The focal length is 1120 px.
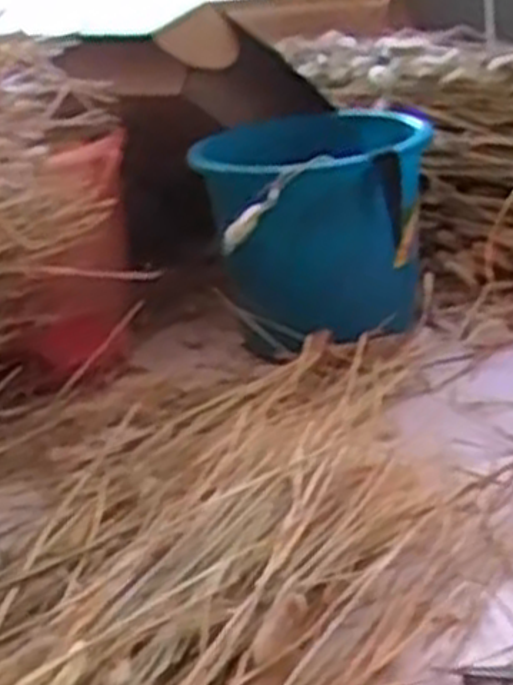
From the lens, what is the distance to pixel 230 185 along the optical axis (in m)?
0.96

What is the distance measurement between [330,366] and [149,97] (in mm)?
304

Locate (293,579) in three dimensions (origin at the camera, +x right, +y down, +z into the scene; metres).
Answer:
(0.021, 0.133, 0.621)

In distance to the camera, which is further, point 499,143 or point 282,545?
point 499,143

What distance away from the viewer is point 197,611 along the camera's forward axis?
59.6 cm

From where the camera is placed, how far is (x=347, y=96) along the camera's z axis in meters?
1.20

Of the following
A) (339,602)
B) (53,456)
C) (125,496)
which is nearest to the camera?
(339,602)

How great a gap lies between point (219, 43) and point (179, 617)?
23.08 inches

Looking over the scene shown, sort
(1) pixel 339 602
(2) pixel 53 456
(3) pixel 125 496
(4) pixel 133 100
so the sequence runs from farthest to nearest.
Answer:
(4) pixel 133 100, (2) pixel 53 456, (3) pixel 125 496, (1) pixel 339 602

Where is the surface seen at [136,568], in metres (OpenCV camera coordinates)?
(-0.071, 0.133, 0.659)

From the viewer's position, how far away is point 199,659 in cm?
57.1

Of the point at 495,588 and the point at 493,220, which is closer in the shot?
the point at 495,588

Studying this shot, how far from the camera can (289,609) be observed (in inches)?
23.26

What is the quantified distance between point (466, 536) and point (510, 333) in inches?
12.52

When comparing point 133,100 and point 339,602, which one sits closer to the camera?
point 339,602

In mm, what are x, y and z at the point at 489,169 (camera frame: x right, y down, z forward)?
(229, -169, 1091)

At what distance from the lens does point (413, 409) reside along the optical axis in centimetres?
88.2

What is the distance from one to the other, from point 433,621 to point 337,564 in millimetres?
65

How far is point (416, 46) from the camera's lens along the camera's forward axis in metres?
1.22

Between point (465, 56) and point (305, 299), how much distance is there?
14.17 inches

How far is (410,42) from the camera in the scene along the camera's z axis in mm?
1225

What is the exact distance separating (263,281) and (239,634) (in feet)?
1.56

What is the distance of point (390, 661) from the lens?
1.952ft
